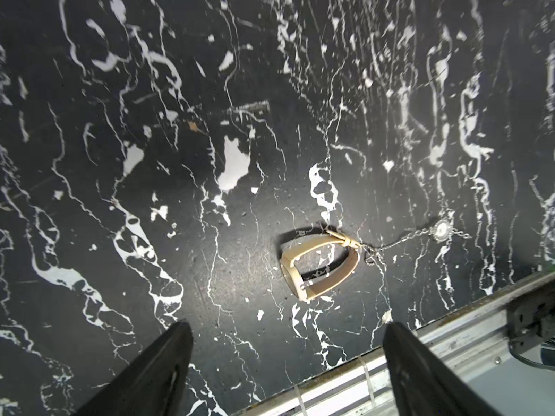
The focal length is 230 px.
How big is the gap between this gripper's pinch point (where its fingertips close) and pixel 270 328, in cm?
14.5

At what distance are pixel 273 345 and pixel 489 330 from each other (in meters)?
0.28

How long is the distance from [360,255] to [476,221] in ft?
0.47

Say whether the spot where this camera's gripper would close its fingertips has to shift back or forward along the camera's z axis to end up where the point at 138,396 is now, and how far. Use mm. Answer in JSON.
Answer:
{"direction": "back", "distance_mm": 24}

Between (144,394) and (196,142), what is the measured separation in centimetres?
15.1

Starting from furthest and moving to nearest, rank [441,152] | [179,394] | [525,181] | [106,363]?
1. [525,181]
2. [441,152]
3. [106,363]
4. [179,394]

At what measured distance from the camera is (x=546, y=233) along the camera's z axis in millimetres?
273

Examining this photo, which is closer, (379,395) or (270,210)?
(270,210)

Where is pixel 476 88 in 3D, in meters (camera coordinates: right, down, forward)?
(0.199, -0.112, 0.219)

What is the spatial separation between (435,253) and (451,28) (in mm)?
208

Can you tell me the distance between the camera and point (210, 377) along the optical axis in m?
0.23

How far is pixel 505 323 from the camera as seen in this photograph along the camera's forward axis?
0.29m

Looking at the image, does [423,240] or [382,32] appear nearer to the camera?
[382,32]

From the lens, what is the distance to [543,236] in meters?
0.27

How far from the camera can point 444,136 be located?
0.22 metres

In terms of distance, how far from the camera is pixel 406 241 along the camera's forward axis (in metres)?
0.24

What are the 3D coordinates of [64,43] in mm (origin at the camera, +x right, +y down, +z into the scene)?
(-140, -102, 159)

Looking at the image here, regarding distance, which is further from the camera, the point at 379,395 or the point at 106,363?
the point at 379,395

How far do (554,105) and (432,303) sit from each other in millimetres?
247

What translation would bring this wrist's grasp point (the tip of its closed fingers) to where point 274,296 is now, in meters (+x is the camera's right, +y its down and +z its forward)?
(-0.007, 0.029, 0.125)

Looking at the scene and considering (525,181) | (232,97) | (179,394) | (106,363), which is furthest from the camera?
(525,181)

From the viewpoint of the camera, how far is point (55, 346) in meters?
0.20

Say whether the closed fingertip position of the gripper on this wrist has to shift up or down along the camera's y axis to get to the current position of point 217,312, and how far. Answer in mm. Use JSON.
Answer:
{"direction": "down", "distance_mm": 39}

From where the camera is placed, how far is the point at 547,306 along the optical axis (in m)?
0.28

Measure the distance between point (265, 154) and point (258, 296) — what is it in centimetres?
12.1

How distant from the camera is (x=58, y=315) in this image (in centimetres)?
19.1

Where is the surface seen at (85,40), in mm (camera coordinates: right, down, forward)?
(-128, -106, 161)
